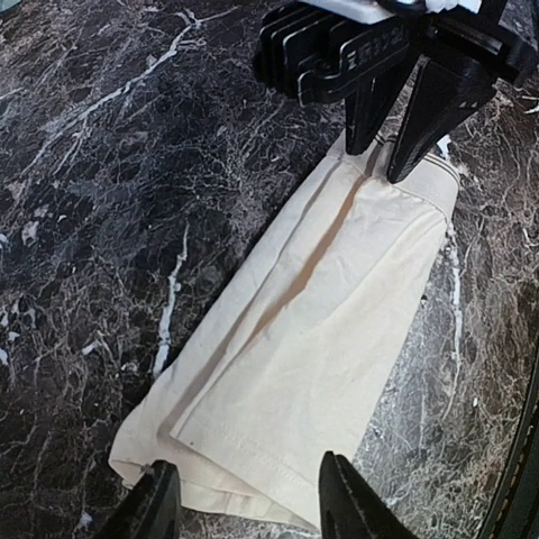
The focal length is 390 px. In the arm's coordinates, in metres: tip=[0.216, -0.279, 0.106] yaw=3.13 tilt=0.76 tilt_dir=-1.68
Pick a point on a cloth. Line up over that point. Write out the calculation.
Cloth: pixel (274, 384)
Where the gripper would land: (235, 446)
Error right in the picture ≈ 0.019 m
Error up in the picture ≈ 0.028 m
Picture right, in the arm's axes = (cos(yaw), sin(yaw)) = (cos(3.13), sin(3.13)) = (-1.000, 0.012)
Picture up, in the arm's axes = (-sin(yaw), cos(yaw)) = (-0.012, -1.000)
Move = error right × picture right + error up × picture up = 0.019 × (-1.000, 0.012) + 0.028 × (-0.012, -1.000) = (-0.019, -0.028) m
New position = tip + move = (0.216, -0.279) + (-0.019, -0.028) = (0.197, -0.307) m
Length of the move = √((-0.019)² + (-0.028)²) = 0.034 m
Lined up to begin with (within 0.02 m)? 0.034 ≥ 0.02, so no
